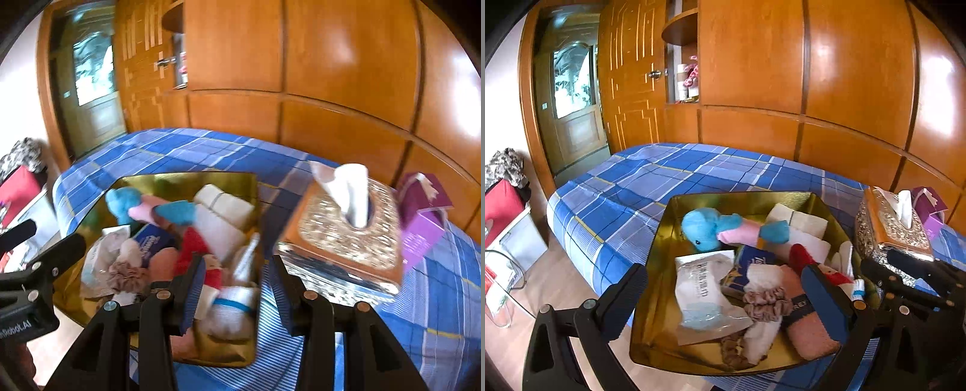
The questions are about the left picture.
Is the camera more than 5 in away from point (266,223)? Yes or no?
yes
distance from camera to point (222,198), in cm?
I'd estimate 28.7 cm.
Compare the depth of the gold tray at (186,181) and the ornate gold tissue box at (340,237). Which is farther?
That's the gold tray.
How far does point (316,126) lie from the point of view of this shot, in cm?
I'd estimate 44.6 cm.
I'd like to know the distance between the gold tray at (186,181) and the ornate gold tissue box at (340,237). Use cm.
That's roughly 27.2 cm.
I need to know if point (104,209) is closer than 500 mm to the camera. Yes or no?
yes
